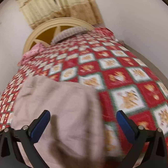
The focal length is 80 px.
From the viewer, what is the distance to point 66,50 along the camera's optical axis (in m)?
0.676

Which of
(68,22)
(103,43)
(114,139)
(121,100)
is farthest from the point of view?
(68,22)

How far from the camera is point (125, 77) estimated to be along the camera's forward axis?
248mm

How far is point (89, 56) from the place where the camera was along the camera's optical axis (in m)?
0.414

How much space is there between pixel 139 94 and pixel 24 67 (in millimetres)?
1343

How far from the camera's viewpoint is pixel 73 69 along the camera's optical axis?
0.376 m

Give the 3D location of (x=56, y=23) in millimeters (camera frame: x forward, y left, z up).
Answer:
(1175, 543, 1218)

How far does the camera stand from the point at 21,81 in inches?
21.56

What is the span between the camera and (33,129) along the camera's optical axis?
0.058 m

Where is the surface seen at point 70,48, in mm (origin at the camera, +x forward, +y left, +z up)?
(664, 118, 324)

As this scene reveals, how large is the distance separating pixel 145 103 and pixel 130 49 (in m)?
1.661

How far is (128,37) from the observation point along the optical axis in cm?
124.6

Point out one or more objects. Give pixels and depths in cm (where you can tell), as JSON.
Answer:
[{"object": "cream headboard", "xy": [59, 24], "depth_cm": 119.9}, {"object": "jacket", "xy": [59, 103]}, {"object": "bedspread", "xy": [130, 84], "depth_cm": 22.1}, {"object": "striped pillow", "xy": [70, 32], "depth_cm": 106.9}]

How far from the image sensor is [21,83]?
52.0 cm

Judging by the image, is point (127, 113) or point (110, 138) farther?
point (127, 113)

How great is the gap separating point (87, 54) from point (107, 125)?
39.8cm

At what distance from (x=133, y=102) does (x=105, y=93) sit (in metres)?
0.087

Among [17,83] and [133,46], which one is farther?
[133,46]
